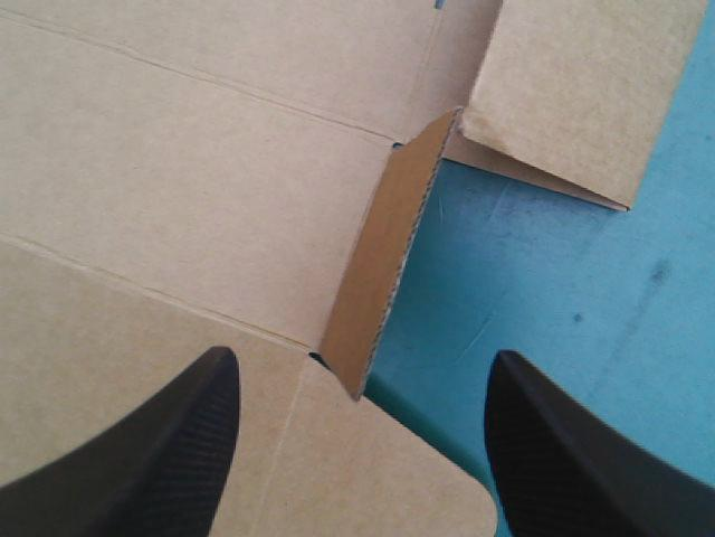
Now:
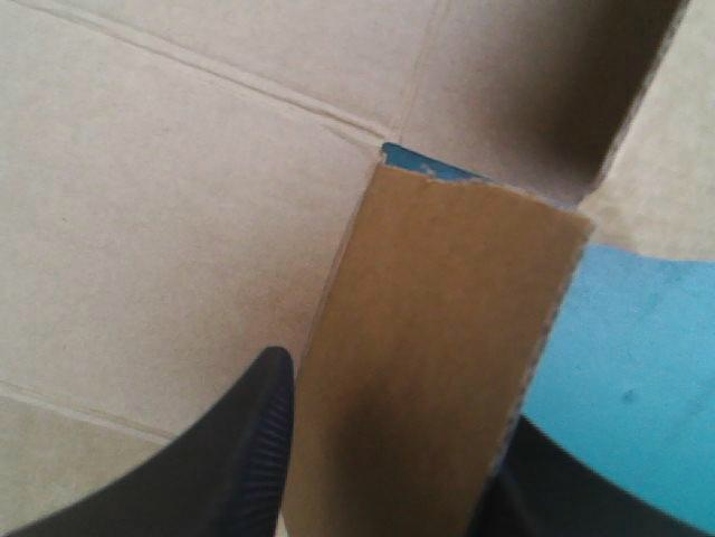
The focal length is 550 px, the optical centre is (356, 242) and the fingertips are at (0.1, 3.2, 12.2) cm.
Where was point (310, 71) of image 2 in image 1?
[349, 104]
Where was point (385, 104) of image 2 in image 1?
[394, 120]
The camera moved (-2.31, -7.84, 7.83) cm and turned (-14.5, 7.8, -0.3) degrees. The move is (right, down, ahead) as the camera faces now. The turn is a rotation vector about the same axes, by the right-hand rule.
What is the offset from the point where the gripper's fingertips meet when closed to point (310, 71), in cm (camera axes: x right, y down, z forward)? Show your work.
In image 1: (349, 104)
Lens distortion: small
Corrected for the turn = (349, 104) rotated by (14.5, -7.8, 0.3) degrees = (270, -61)
Shift in y = -61 - 71 = -132 px
Pixels from centre = -61 - 242 = -303 px
Depth = (focal length · move down - pixels from centre · move ahead) / shift = (550 · (-7.84) - (-303) · 7.83) / (-132) = (-4312 - (-2372.49)) / (-132) = -1939.51 / (-132) = 14.7 cm
Right of the camera = (x - centre x) · depth / focal length = (310 - 356) · 14.7 / 550 = -1.2 cm
Down from the camera = (y - centre y) · depth / focal length = (71 - 242) · 14.7 / 550 = -4.6 cm
Offset = (right, down, depth) - fingertips = (-1.2, -4.6, 14.7) - (0.1, 3.2, 12.2) = (-1.3, -7.8, 2.5) cm
Would the fingertips close on that exact spot? no
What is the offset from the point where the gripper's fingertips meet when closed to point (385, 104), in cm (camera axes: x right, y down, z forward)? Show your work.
In image 1: (394, 120)
Lens distortion: small
Corrected for the turn = (394, 120) rotated by (14.5, -7.8, 0.3) degrees = (320, -38)
Shift in y = -38 - 104 = -142 px
Pixels from centre = -38 - 242 = -280 px
Depth = (focal length · move down - pixels from centre · move ahead) / shift = (550 · (-7.84) - (-280) · 7.83) / (-142) = (-4312 - (-2192.4)) / (-142) = -2119.6 / (-142) = 14.9 cm
Right of the camera = (x - centre x) · depth / focal length = (385 - 356) · 14.9 / 550 = 0.8 cm
Down from the camera = (y - centre y) · depth / focal length = (104 - 242) · 14.9 / 550 = -3.7 cm
Offset = (right, down, depth) - fingertips = (0.8, -3.7, 14.9) - (0.1, 3.2, 12.2) = (0.7, -6.9, 2.7) cm
Would the fingertips close on that exact spot? no
